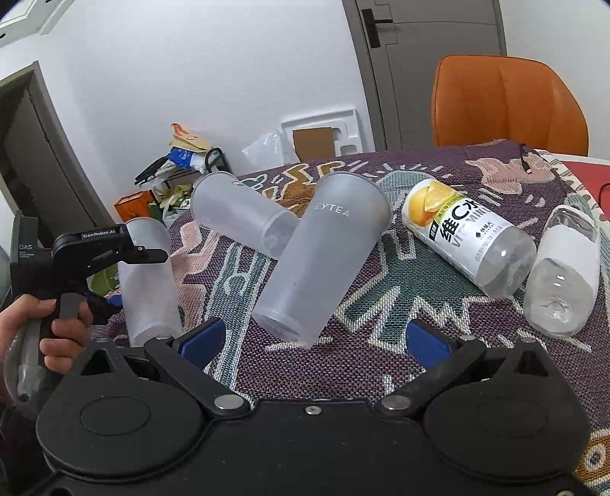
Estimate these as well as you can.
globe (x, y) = Not found
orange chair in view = Yes
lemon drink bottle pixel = (464, 232)
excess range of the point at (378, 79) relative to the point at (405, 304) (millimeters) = 1069
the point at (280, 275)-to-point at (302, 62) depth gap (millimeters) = 1089
